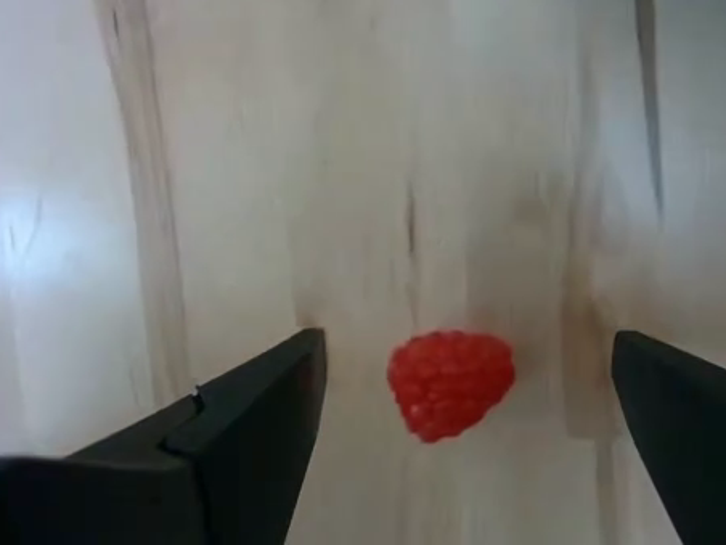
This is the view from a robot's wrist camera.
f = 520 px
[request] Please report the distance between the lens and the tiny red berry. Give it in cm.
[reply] 12.2 cm
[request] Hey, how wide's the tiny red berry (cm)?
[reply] 3.0 cm
